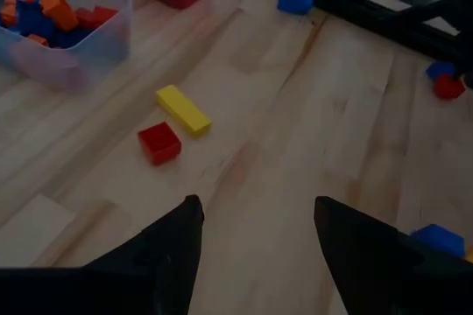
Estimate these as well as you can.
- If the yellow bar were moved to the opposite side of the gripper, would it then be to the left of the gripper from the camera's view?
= no
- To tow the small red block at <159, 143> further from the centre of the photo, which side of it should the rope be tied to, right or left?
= left
